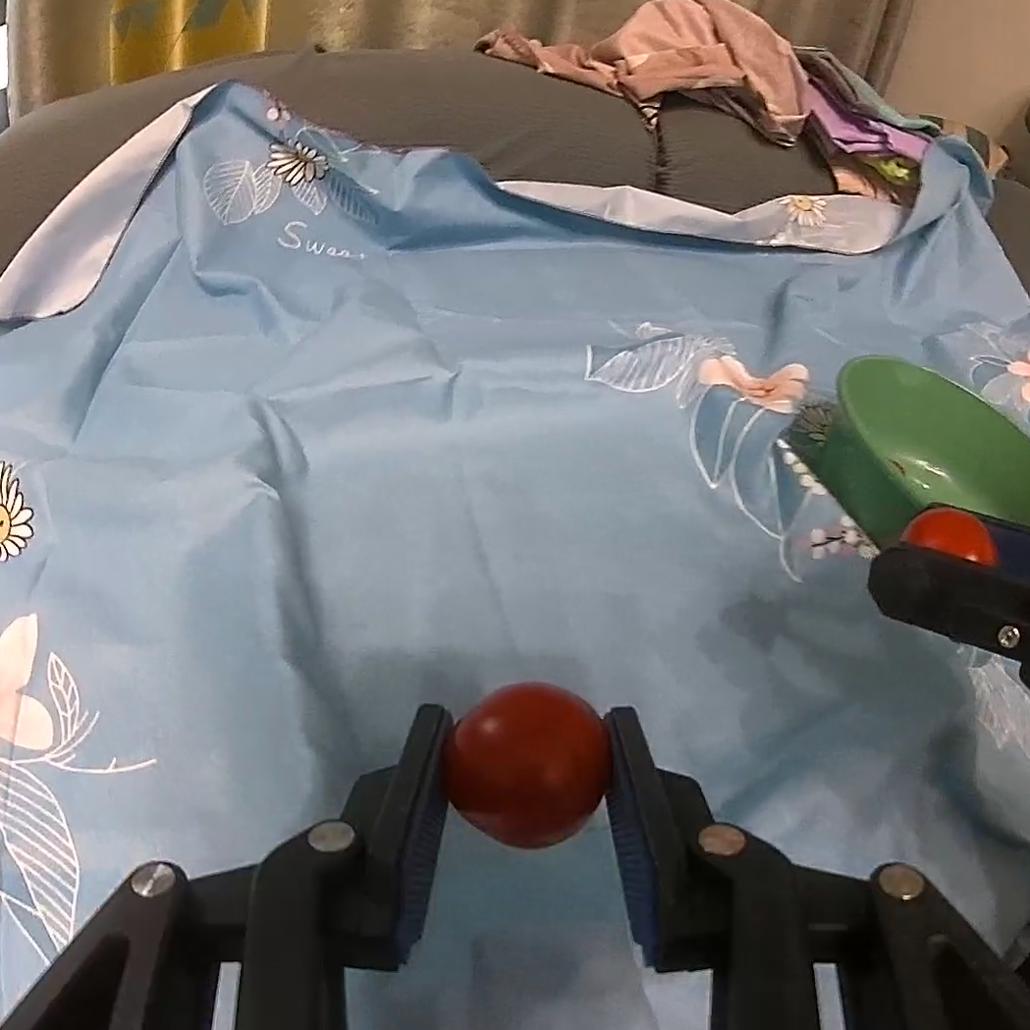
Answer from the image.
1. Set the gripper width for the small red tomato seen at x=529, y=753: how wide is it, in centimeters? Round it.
around 3 cm
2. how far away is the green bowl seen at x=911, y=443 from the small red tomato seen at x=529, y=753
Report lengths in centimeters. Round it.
around 41 cm
